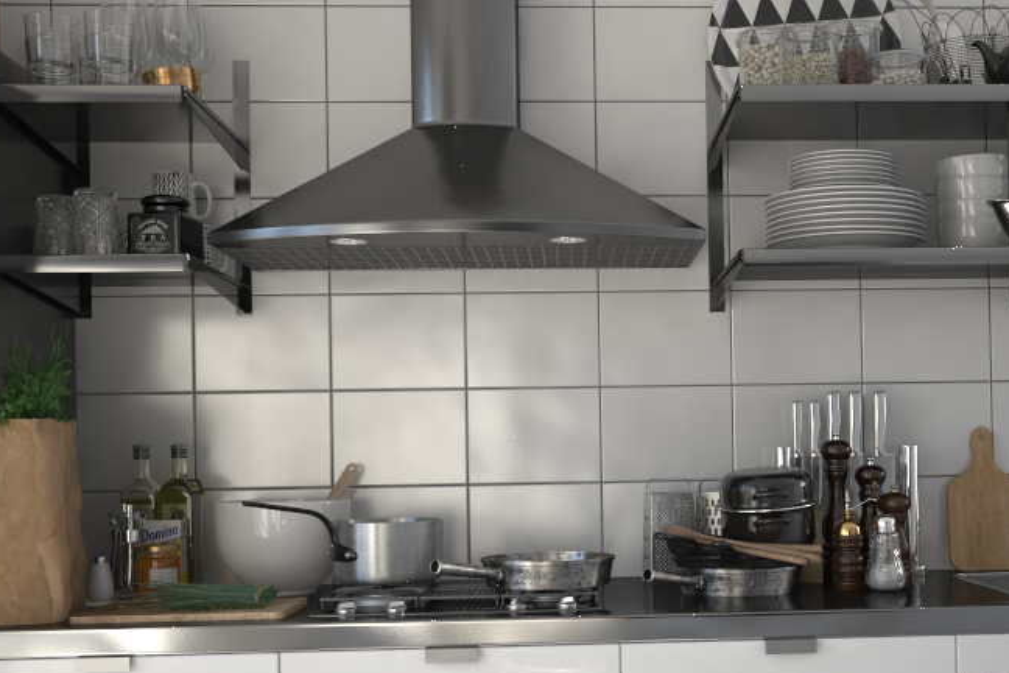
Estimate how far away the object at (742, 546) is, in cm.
238.6
